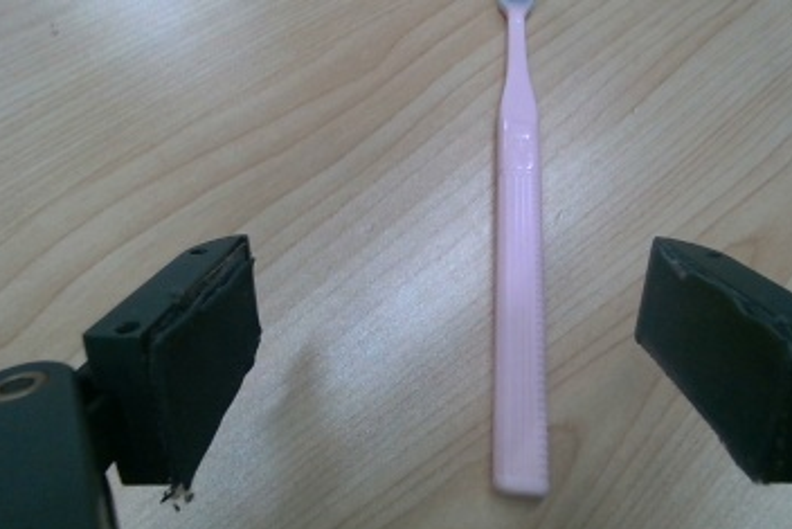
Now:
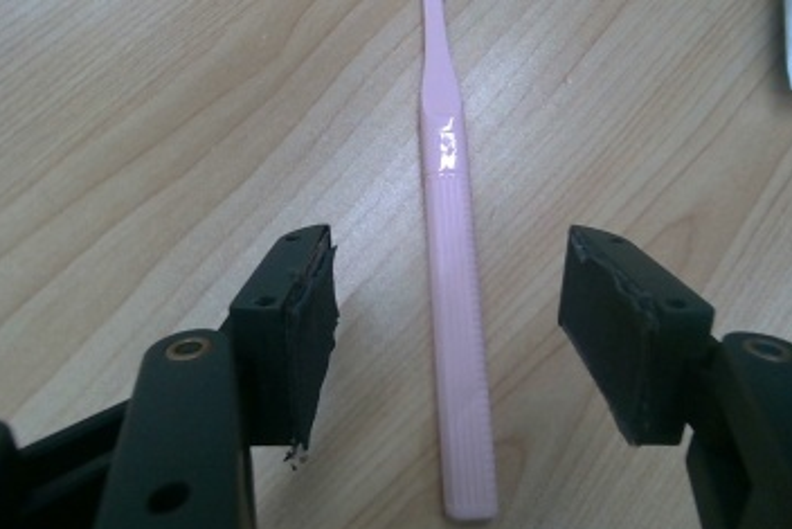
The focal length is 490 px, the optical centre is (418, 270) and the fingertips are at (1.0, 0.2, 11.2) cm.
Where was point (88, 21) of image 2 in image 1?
[221, 30]
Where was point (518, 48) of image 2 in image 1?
[590, 82]
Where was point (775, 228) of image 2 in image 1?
out of view
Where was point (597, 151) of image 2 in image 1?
[662, 172]
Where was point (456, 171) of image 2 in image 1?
[529, 171]
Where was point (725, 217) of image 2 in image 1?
[790, 244]
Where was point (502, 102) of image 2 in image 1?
[573, 123]
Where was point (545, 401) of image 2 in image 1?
[602, 394]
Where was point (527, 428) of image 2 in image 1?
[582, 418]
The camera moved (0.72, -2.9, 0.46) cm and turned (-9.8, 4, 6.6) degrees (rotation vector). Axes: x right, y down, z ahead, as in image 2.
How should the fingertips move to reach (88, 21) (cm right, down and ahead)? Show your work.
Match in image 1: (221, 30)
Lens distortion: small
With the camera's turn undone = (221, 30) rotated by (9.8, -4, -6.6) degrees = (121, -65)
Parallax in y = -65 − 21 = -86 px
Pixels from centre = -65 − 270 = -335 px
Depth = (focal length × move down − pixels from centre × move ahead) / parallax = (490 × (-2.9) − (-335) × 0.46) / (-86) = (-1421 − (-154.1)) / (-86) = -1266.9 / (-86) = 14.7 cm
Right of the camera ≈ -10.0 cm
Down from the camera ≈ -7.5 cm
Offset = (right, down, depth) − fingertips = (-10.0, -7.5, 14.7) − (1.0, 0.2, 11.2) = (-11.0, -7.7, 3.5) cm
Would closing now pinch that exact spot? no
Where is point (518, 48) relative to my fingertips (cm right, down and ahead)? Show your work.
Match in image 1: (590, 82)
Lens distortion: small
With the camera's turn undone = (590, 82) rotated by (9.8, -4, -6.6) degrees = (537, -35)
Parallax in y = -35 − 48 = -83 px
Pixels from centre = -35 − 270 = -305 px
Depth = (focal length × move down − pixels from centre × move ahead) / parallax = (490 × (-2.9) − (-305) × 0.46) / (-83) = (-1421 − (-140.3)) / (-83) = -1280.7 / (-83) = 15.4 cm
Right of the camera = (x − centre x) × depth / focal length = (518 − 418) × 15.4 / 490 = 3.1 cm
Down from the camera = (y − centre y) × depth / focal length = (48 − 270) × 15.4 / 490 = -7.0 cm
Offset = (right, down, depth) − fingertips = (3.1, -7.0, 15.4) − (1.0, 0.2, 11.2) = (2.1, -7.2, 4.2) cm
Would closing now pinch that exact spot? no
